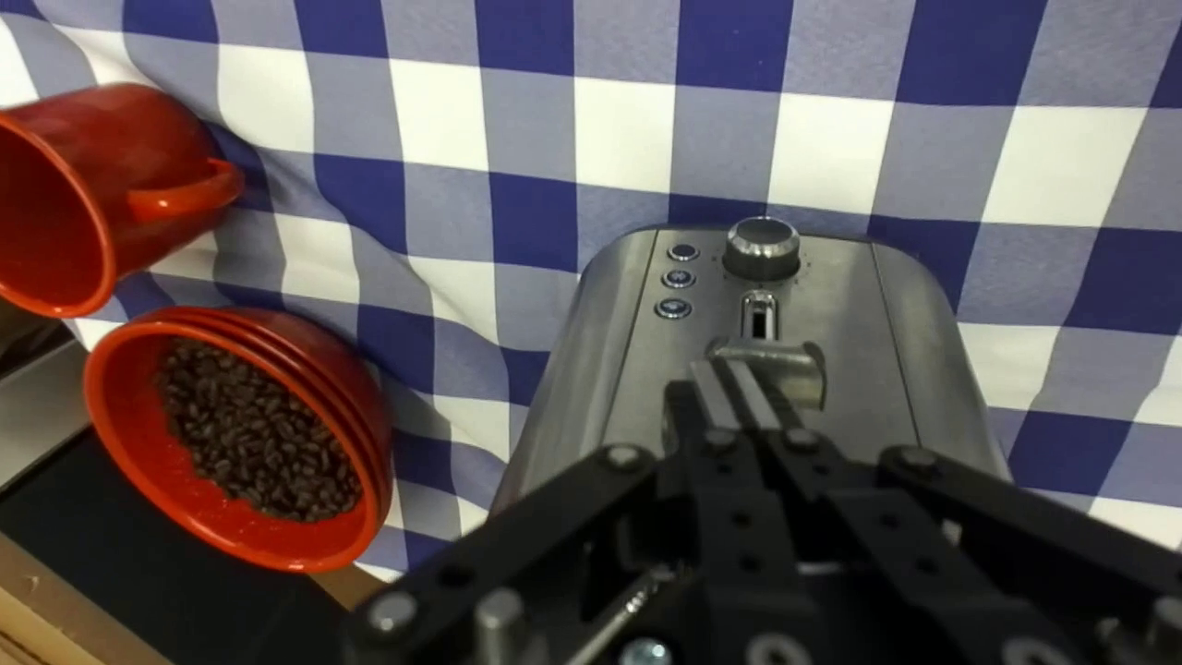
### Would a ruler show the dial as wider than 5 centimeters?
no

### Which one is closer to the lens, the dial or the metal lever, in this image?
the metal lever

